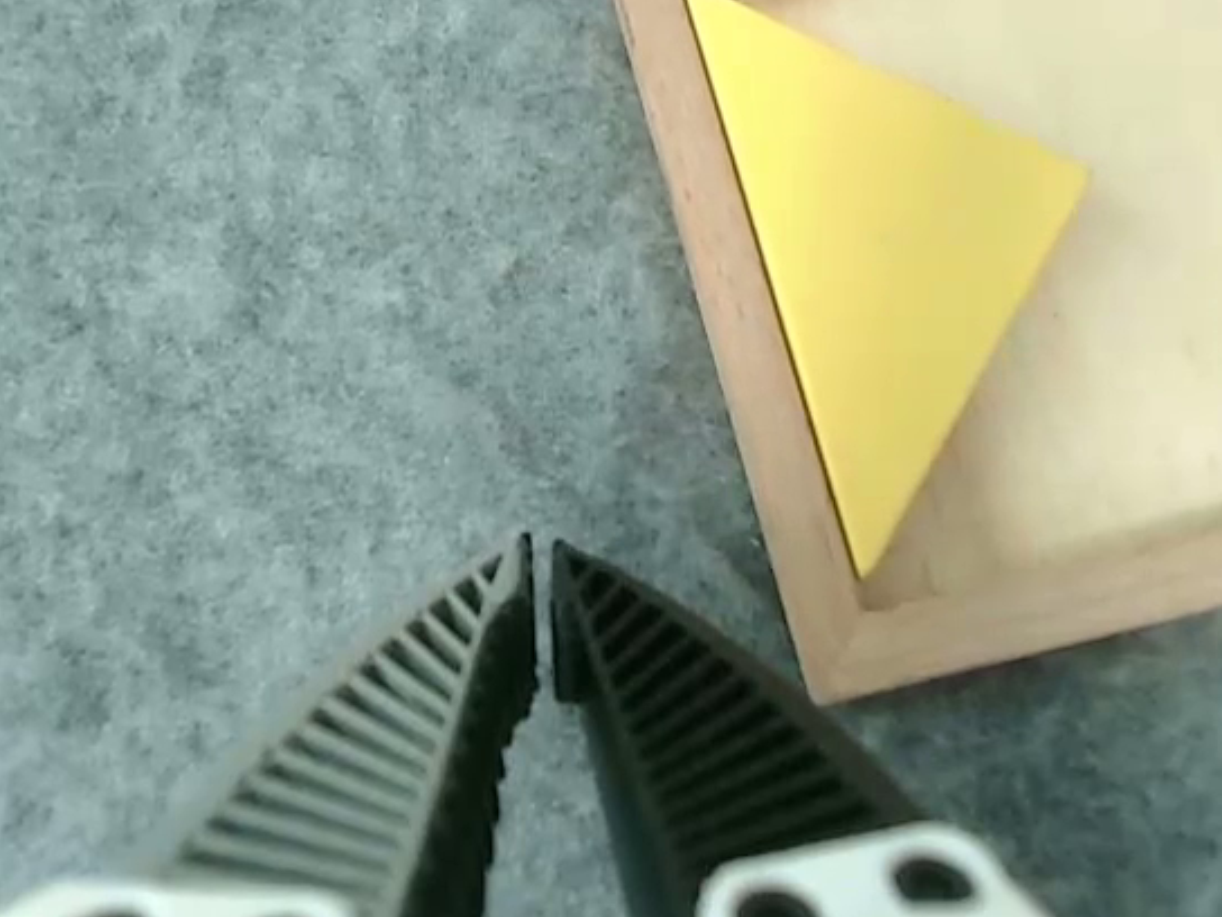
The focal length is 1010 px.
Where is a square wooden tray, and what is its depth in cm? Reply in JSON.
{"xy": [746, 333], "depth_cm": 13.9}
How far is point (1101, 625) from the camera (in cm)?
12.7
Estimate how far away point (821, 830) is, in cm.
8.1
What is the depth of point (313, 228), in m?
0.154
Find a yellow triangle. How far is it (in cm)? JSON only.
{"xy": [881, 221], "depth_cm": 13.8}
